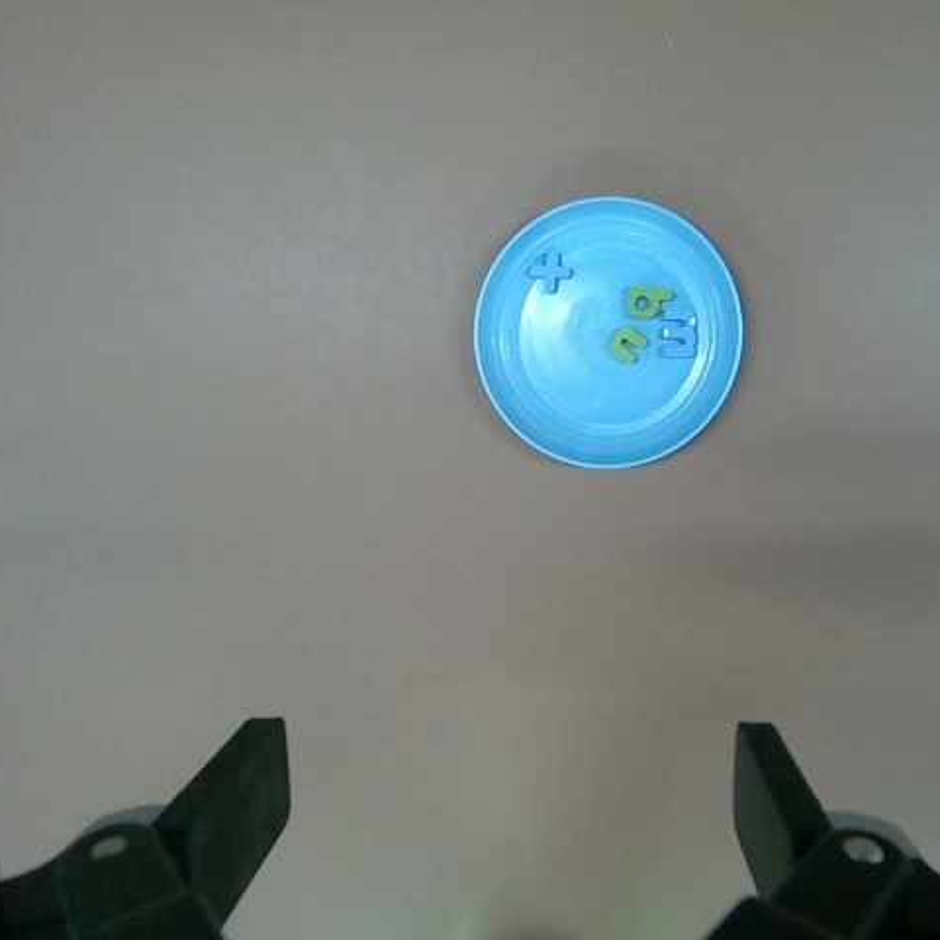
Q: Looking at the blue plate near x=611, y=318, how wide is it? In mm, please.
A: 199 millimeters
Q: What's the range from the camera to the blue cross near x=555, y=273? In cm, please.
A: 57.4 centimeters
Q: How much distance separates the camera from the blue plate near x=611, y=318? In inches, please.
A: 22.8 inches
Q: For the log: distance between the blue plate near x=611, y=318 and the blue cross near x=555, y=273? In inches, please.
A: 2.2 inches
